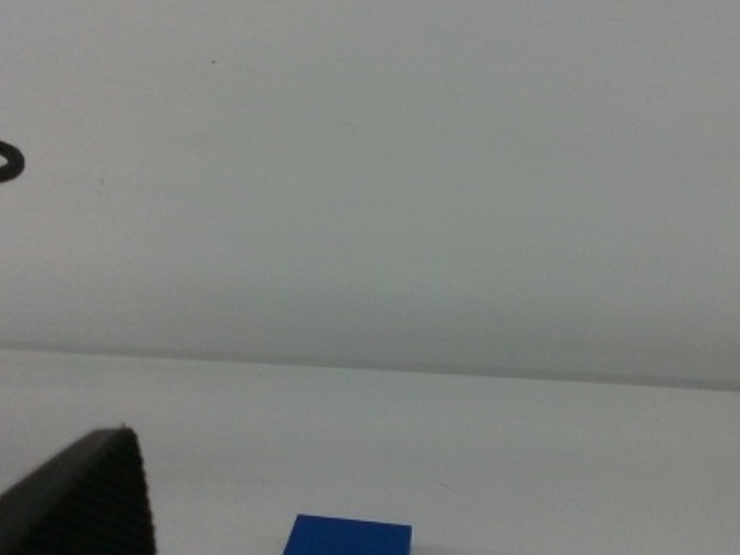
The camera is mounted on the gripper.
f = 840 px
Q1. As seen in the photo, which lies farther from the camera: pixel <632, 88> or pixel <110, 446>?
a. pixel <110, 446> b. pixel <632, 88>
A1. b

Q2. Identify whichever of pixel <517, 17> and pixel <671, 367> lies farther from the camera.
a. pixel <517, 17> b. pixel <671, 367>
A2. b

Q3. How far into the scene is pixel <476, 345>, counting from the camera?
a. 0.653 metres b. 2.709 metres c. 1.330 metres
A3. a

